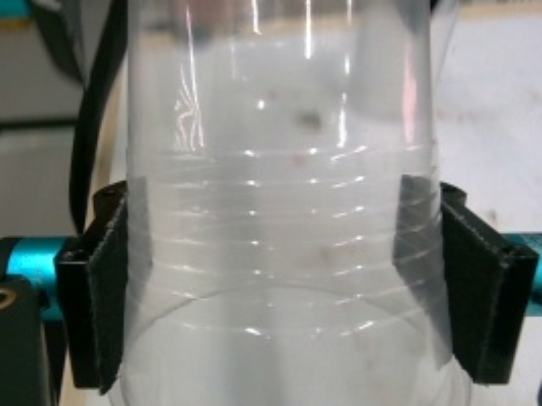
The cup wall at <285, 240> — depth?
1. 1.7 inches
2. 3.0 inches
2
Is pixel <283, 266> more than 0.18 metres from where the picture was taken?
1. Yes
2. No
2
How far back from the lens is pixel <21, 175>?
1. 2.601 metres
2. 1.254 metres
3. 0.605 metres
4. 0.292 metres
2
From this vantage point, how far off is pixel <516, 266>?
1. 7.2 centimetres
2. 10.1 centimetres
1
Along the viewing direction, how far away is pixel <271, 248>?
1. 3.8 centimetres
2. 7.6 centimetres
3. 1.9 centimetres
2
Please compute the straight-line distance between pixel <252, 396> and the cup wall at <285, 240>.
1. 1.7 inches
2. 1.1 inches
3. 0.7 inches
2
